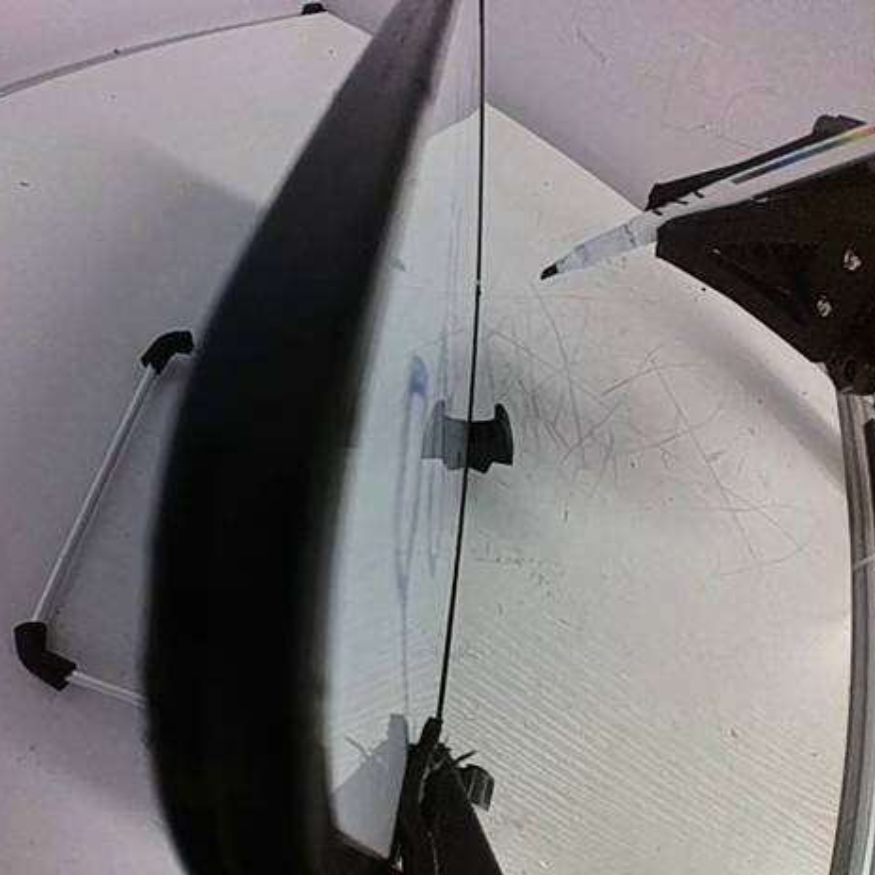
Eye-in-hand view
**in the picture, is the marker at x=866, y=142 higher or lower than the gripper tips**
higher

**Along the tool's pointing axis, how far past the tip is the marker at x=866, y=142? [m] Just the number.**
0.110

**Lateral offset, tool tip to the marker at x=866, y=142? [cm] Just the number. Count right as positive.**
14.8

